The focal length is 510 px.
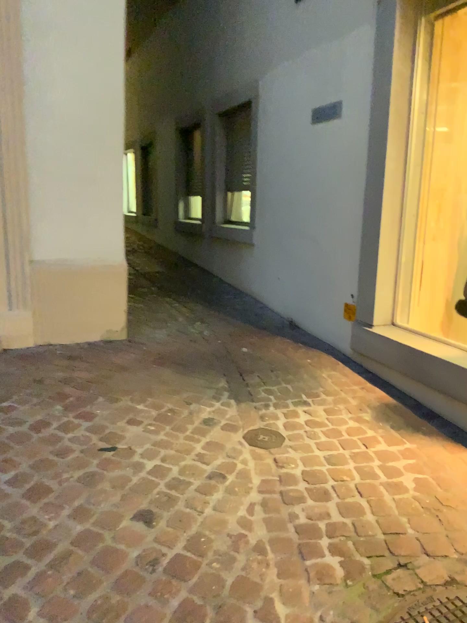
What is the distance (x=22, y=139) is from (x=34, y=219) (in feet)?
1.55

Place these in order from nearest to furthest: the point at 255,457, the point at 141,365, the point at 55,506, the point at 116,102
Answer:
the point at 55,506 < the point at 255,457 < the point at 141,365 < the point at 116,102

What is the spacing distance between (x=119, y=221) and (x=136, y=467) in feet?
6.14

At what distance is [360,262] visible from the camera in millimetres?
3307

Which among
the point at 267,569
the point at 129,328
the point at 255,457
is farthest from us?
the point at 129,328

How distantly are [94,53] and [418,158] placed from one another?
6.91 ft

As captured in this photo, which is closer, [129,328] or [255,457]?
[255,457]

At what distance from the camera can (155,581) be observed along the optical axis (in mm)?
1524

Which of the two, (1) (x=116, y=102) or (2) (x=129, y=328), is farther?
(2) (x=129, y=328)

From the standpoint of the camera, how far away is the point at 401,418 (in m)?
2.65

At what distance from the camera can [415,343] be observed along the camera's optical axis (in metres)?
2.88

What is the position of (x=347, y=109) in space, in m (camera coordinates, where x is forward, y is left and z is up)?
(3.36, -0.75, 1.28)

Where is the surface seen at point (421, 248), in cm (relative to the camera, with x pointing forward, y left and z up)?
(328, -120, 36)

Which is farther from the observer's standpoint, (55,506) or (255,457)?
(255,457)

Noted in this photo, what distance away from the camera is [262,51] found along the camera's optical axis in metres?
4.47

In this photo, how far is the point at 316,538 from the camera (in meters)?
1.78

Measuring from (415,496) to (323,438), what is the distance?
20.7 inches

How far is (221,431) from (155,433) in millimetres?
317

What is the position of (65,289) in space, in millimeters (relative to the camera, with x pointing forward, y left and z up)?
(3328, 1080, 97)

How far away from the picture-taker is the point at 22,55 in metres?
2.98

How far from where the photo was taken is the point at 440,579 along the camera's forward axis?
1.64 metres

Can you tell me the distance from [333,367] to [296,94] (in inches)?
84.3

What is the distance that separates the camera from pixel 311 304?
3971 mm
